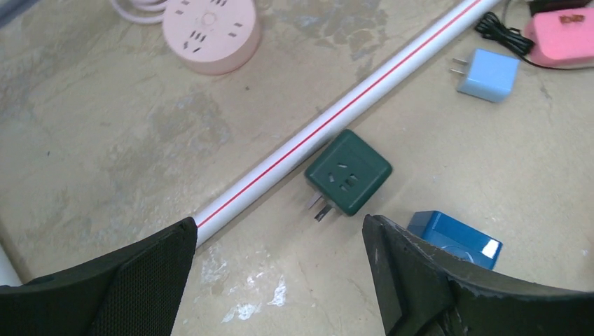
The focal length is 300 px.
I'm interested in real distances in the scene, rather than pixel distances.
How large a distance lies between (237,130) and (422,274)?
0.270m

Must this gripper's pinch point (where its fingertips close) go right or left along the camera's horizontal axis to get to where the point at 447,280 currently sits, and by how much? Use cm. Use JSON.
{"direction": "right", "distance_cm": 4.4}

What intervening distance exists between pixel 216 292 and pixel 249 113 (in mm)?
186

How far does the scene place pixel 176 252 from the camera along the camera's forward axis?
11.8 cm

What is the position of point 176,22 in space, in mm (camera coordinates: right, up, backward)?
(-133, 158, -317)

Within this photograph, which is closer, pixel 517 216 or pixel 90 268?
pixel 90 268

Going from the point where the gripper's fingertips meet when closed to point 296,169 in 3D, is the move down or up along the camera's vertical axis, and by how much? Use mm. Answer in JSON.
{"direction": "up", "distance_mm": 25}

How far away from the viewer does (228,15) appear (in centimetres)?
31.5

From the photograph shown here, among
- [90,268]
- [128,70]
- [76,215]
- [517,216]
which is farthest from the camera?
[128,70]

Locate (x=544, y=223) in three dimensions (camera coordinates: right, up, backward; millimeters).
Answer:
(237, -52, -290)

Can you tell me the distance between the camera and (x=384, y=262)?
4.65 inches

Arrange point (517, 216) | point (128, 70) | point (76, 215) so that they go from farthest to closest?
point (128, 70) → point (76, 215) → point (517, 216)

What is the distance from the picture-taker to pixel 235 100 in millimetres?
329

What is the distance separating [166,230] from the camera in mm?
116

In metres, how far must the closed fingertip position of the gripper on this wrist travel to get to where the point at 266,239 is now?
0.163

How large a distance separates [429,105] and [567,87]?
0.474ft

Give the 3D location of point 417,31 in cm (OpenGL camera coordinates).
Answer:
(12.8, 15.3, -33.0)

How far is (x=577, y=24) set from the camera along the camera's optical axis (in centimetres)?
30.4

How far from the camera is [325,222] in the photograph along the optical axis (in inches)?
11.90

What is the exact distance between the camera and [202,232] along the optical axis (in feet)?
0.925

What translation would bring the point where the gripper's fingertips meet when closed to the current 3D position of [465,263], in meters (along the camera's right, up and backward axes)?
(0.055, -0.003, 0.062)

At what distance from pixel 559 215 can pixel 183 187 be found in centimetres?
37.8

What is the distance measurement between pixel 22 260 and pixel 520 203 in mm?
514

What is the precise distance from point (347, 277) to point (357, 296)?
2.0 centimetres

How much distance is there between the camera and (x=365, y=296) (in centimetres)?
28.9

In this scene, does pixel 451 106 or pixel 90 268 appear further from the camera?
pixel 451 106

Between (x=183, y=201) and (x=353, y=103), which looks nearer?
(x=353, y=103)
